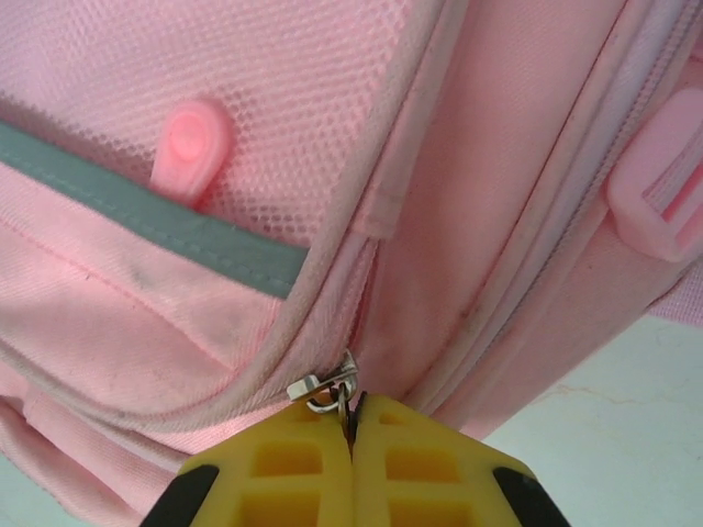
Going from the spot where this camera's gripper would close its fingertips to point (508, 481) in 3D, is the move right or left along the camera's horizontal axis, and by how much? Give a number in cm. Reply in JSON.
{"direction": "right", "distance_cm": 2.1}

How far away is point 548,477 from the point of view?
18.6 centimetres

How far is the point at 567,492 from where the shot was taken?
18.4 centimetres

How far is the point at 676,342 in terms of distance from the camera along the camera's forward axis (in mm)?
172

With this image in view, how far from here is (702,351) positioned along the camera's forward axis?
0.558 ft

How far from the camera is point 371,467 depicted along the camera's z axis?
63 mm

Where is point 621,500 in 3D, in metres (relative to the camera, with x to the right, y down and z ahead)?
(0.113, 0.099, 0.178)

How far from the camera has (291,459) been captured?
2.86 inches

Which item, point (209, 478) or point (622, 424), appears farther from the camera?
point (622, 424)

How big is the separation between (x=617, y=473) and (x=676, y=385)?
0.143 feet

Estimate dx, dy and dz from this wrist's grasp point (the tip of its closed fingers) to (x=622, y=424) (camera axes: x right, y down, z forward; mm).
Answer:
(112, 33, 84)

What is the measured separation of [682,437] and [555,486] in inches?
2.12

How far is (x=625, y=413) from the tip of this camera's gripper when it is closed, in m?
0.144

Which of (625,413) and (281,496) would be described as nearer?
(281,496)

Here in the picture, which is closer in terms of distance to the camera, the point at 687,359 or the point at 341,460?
the point at 341,460

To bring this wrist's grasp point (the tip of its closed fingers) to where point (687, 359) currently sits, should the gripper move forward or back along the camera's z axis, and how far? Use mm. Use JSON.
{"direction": "forward", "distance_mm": 77}

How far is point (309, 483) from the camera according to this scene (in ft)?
0.196

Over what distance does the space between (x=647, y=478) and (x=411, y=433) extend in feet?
0.532

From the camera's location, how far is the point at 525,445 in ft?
0.618

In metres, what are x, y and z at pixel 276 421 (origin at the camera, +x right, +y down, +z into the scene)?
(-0.013, 0.029, 0.078)

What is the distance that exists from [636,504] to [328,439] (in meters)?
0.176

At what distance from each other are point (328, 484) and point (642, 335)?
0.556 feet

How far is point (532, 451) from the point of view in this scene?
0.188 m

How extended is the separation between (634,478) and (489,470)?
0.528ft

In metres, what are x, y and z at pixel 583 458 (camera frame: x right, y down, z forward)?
(0.100, 0.083, 0.182)
